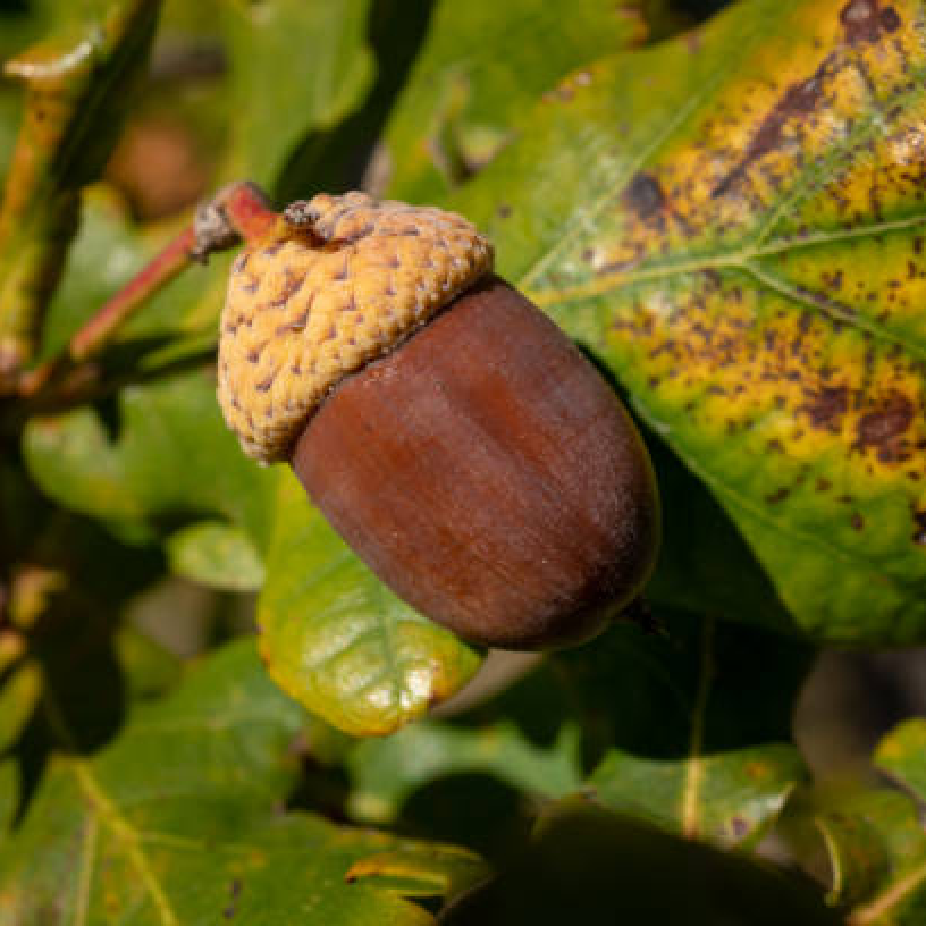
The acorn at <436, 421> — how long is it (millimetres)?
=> 26mm
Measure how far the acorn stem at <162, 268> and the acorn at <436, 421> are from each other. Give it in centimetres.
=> 2.6cm
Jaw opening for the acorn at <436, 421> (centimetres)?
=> 1.5cm
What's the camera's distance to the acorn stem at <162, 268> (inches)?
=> 4.6in
